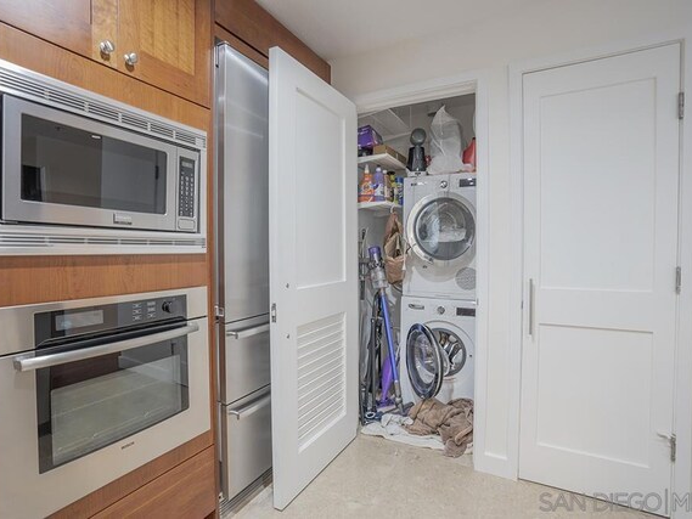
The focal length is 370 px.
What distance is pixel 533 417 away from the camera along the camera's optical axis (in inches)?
76.9

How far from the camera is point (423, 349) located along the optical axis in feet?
9.12

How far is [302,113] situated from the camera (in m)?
1.82

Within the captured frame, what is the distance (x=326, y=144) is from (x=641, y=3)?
156 centimetres

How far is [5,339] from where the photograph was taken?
2.95 feet

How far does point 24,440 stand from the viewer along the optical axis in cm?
93

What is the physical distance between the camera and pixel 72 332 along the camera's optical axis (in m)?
1.04

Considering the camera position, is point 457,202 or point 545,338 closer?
point 545,338

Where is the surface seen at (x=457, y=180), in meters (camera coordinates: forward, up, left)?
(2.61, 0.55, -0.78)

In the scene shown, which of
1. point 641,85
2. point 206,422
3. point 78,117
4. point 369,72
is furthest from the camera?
point 369,72

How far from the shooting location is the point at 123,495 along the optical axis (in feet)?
3.79

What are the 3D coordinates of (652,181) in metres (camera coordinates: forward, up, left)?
(1.71, 0.35, -1.38)

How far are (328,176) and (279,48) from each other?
0.66 metres

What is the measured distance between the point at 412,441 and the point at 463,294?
1.04 metres

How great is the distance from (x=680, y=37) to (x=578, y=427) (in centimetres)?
183

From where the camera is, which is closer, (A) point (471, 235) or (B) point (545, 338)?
(B) point (545, 338)

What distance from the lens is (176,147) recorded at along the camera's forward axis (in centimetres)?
132

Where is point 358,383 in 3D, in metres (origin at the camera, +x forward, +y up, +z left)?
(2.46, -0.82, -0.08)

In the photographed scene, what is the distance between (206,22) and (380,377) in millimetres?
2529

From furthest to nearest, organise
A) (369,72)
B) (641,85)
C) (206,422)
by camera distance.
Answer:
(369,72) > (641,85) > (206,422)

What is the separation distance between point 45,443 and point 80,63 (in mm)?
1063

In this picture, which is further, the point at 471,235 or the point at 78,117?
the point at 471,235

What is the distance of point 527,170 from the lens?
1.92m
